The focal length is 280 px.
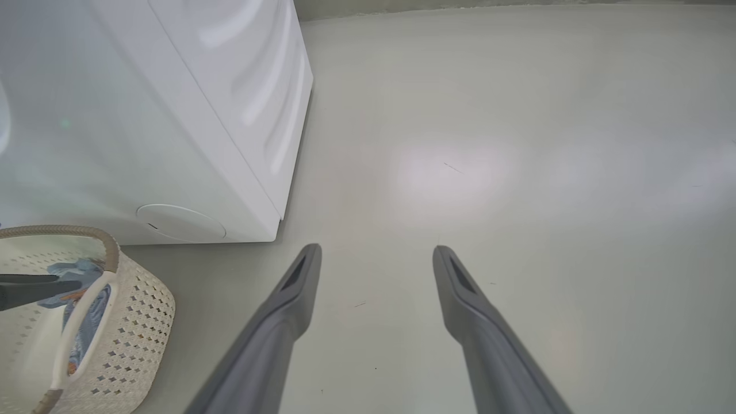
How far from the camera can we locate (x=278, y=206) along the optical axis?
1.401 ft

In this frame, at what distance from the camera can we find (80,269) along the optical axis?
347 millimetres

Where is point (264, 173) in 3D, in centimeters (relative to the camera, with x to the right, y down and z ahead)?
(-14.3, -4.2, 38.6)

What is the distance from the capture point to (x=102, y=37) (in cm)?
16.8

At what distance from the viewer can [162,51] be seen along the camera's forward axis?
213 mm

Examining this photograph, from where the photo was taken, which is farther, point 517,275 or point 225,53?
point 517,275

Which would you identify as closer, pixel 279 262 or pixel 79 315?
pixel 79 315

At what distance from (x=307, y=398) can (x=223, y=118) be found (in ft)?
1.066

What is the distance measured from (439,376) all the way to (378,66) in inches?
24.88

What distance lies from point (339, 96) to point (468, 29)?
40.4cm

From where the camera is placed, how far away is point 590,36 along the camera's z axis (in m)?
0.654

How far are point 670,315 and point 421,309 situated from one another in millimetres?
295

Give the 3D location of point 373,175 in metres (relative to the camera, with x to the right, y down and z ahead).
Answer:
(0.010, -0.049, 0.484)

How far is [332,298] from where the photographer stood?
0.374 meters

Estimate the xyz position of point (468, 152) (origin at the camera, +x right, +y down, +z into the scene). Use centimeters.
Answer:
(17.7, -9.0, 49.1)

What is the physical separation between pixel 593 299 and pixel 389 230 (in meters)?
0.271

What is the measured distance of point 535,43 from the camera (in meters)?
0.656

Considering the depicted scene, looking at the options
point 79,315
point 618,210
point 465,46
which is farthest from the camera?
point 465,46

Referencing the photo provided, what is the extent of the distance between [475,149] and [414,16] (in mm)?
515

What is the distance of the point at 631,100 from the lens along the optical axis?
518mm

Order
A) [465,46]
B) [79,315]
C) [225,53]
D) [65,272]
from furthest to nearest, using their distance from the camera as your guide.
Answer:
[465,46], [65,272], [225,53], [79,315]

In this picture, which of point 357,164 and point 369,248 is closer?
point 369,248

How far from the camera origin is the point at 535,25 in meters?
0.703
